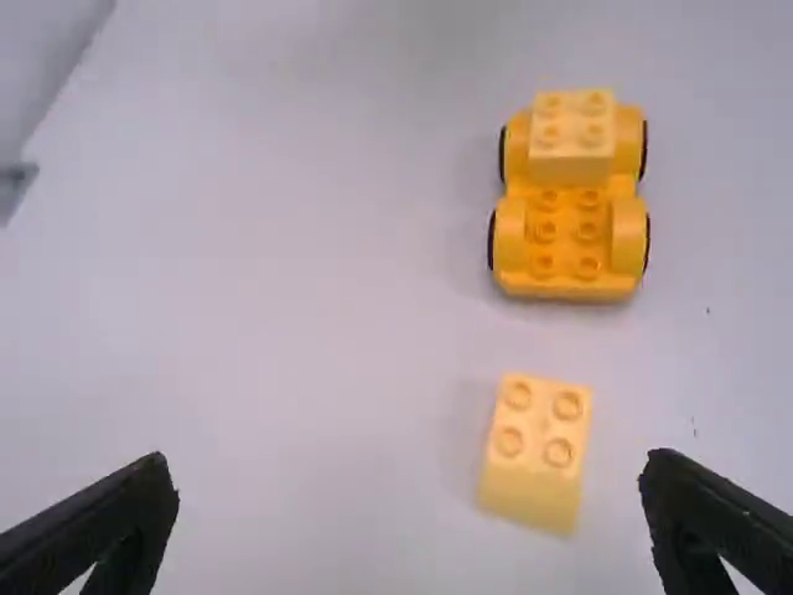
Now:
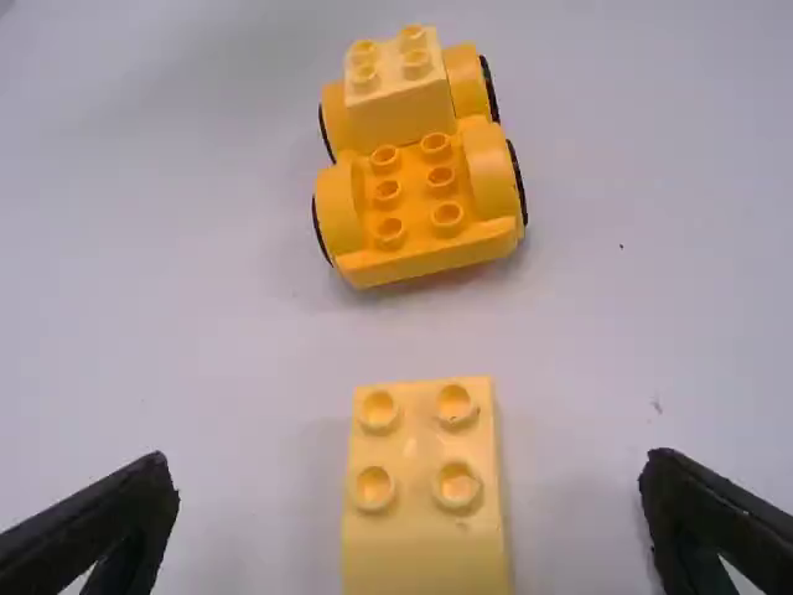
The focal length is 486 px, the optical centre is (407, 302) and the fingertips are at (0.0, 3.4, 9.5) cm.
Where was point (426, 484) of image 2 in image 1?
[541, 446]
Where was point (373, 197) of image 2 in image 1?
[535, 232]
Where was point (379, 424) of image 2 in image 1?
[519, 403]
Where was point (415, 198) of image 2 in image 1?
[566, 241]
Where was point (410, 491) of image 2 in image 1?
[531, 448]
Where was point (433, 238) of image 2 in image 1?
[573, 277]
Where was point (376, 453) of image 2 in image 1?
[514, 419]
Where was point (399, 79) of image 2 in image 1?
[575, 144]
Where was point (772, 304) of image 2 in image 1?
out of view
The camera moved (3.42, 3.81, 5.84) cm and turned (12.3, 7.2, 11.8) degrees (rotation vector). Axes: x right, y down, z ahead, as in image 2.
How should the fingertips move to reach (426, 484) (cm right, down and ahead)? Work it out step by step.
Same point in image 1: (541, 446)
Lens distortion: small
With the camera's turn undone = (541, 446) rotated by (-12.3, -7.2, -11.8) degrees = (525, 535)
Parallax in x = 525 - 426 = 99 px
Pixels from centre = 525 - 407 = 118 px
Depth = (focal length * move right - pixels from centre * move ahead) / parallax = (486 * 3.42 - 118 * 5.84) / 99 = (1662.12 - 689.12) / 99 = 973 / 99 = 9.8 cm
Right of the camera = (x - centre x) * depth / focal length = (426 - 407) * 9.8 / 486 = 0.4 cm
Down from the camera = (y - centre y) * depth / focal length = (484 - 302) * 9.8 / 486 = 3.7 cm
Offset = (right, down, depth) - fingertips = (0.4, 3.7, 9.8) - (0.0, 3.4, 9.5) = (0.4, 0.3, 0.3) cm
If I closed now, would that point be between the fingertips? yes
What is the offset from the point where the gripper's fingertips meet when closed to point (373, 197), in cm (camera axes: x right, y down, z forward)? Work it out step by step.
Same point in image 1: (535, 232)
Lens distortion: small
With the camera's turn undone = (535, 232) rotated by (-12.3, -7.2, -11.8) degrees = (465, 319)
Parallax in y = 319 - 197 = 122 px
Pixels from centre = 319 - 302 = 17 px
Depth = (focal length * move down - pixels from centre * move ahead) / parallax = (486 * 3.81 - 17 * 5.84) / 122 = (1851.66 - 99.28) / 122 = 1752.38 / 122 = 14.4 cm
Right of the camera = (x - centre x) * depth / focal length = (373 - 407) * 14.4 / 486 = -1.0 cm
Down from the camera = (y - centre y) * depth / focal length = (197 - 302) * 14.4 / 486 = -3.1 cm
Offset = (right, down, depth) - fingertips = (-1.0, -3.1, 14.4) - (0.0, 3.4, 9.5) = (-1.0, -6.5, 4.9) cm
If I closed now, would that point be between the fingertips? no
